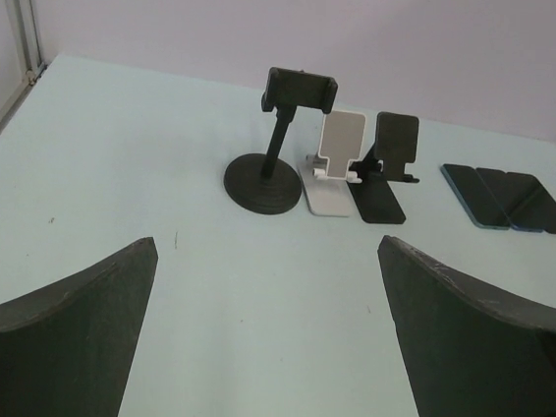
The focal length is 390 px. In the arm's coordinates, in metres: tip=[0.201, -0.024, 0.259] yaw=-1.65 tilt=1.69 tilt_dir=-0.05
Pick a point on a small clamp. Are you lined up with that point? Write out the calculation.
Small clamp: pixel (300, 90)
Where the gripper would land if lowered vertically: below the image
Gap right in the image: about 0.053 m
Gap up in the image: about 0.274 m
Image right, in the arm's axes = (cos(yaw), sin(yaw)) = (cos(-1.65), sin(-1.65)) = (-0.079, -0.997)
Image up, in the arm's axes = (-sin(yaw), cos(yaw)) = (0.997, -0.079)
Move = gap right * image right + gap up * image up = 0.053 * (-0.079, -0.997) + 0.274 * (0.997, -0.079) = (0.269, -0.074) m
New position = tip + move = (0.201, -0.024) + (0.269, -0.074) = (0.470, -0.098) m
Length of the move = sqrt(0.269^2 + (-0.074)^2) = 0.279 m
Lined up (within 0.02 m)? 0.279 >= 0.02, so no
